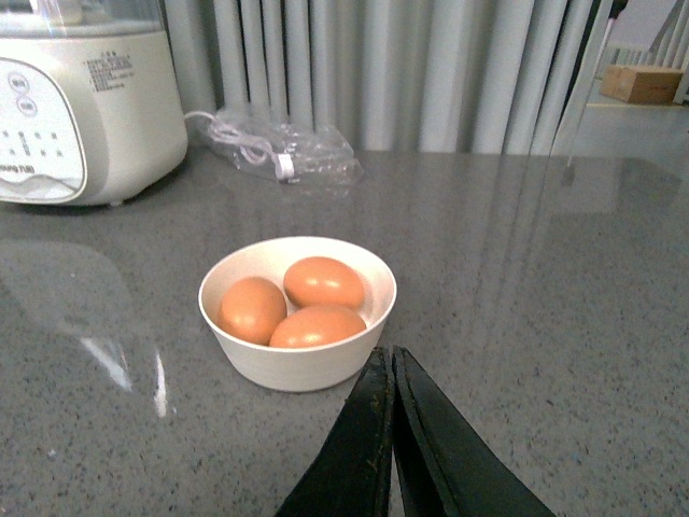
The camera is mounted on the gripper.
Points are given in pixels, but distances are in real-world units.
| straight-line distance the spot at pixel (250,140) to the spot at pixel (315,309) | 0.41 metres. |
| the spot at pixel (244,406) distance from lens | 0.24 metres. |
| camera-to-spot at pixel (315,309) distance | 0.25 metres. |
| the spot at pixel (12,164) or the spot at pixel (349,44) nearer camera | The spot at pixel (12,164). |
| distance from camera to the spot at pixel (537,270) | 0.37 metres. |
| nearer of the spot at pixel (39,252) and the spot at pixel (250,140) | The spot at pixel (39,252). |
